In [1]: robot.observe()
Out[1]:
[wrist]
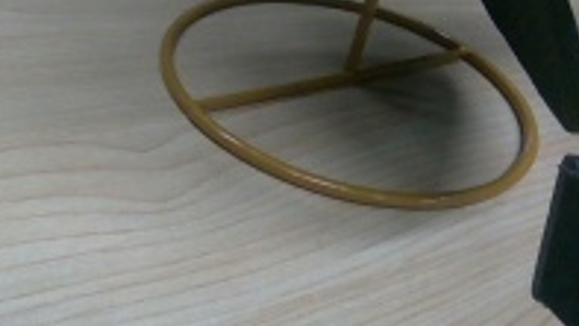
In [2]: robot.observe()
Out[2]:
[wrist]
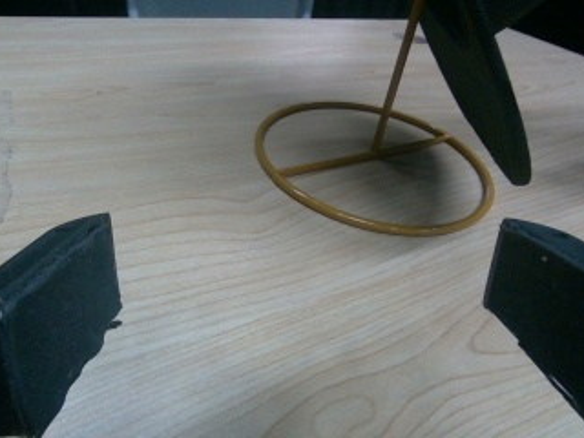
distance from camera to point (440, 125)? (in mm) 338
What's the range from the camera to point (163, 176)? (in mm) 226
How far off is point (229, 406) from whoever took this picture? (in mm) 133
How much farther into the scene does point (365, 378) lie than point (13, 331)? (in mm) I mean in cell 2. 93
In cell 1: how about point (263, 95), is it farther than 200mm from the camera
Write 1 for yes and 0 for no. 1
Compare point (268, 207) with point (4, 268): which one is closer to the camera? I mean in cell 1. point (4, 268)
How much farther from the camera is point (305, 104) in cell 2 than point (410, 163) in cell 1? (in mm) 71
